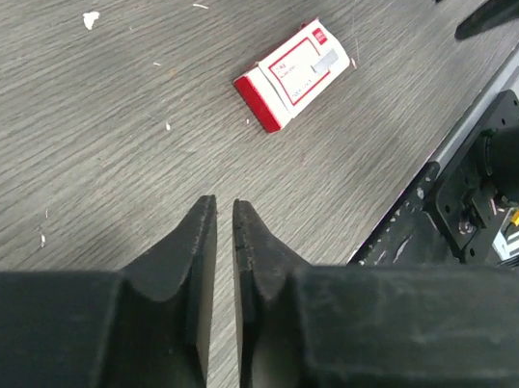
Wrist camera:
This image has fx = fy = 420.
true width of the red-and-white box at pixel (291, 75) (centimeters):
3.6
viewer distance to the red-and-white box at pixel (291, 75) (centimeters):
24.0
